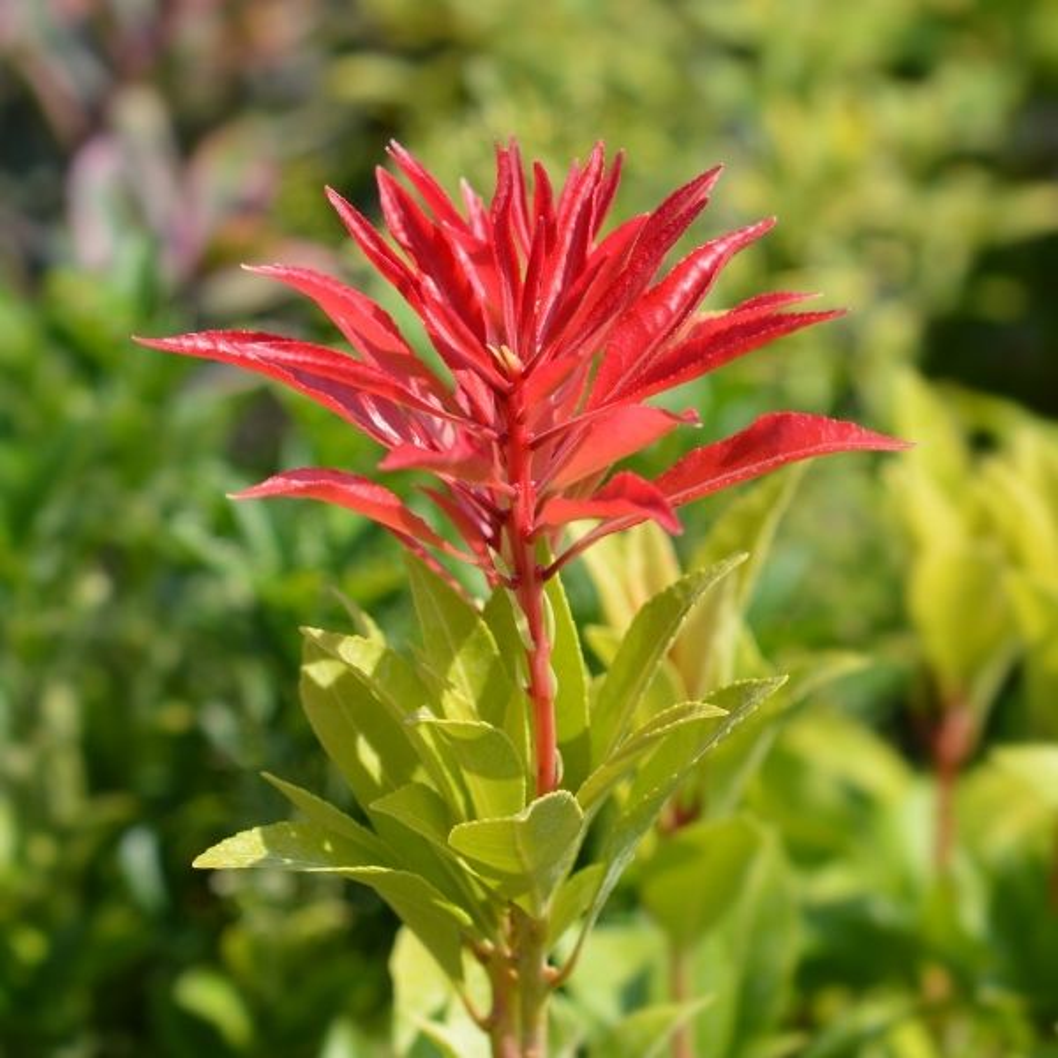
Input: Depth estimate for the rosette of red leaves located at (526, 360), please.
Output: I'd say 41.1 cm.
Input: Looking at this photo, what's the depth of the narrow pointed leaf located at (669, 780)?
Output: About 42.7 cm.
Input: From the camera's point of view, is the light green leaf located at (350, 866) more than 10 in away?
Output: yes
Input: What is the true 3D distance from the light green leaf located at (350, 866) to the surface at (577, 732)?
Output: Best guess: 4.8 cm.
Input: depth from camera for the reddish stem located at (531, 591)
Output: Somewhere near 42.0 cm.
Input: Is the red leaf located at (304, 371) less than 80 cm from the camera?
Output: yes
